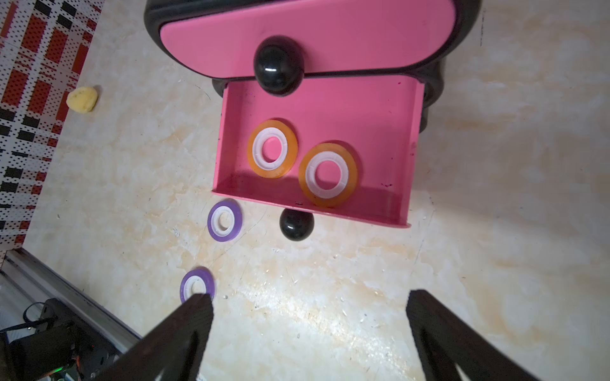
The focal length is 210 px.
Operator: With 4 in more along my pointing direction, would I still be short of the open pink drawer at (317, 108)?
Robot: Yep.
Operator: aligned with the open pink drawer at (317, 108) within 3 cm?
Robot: Nope.
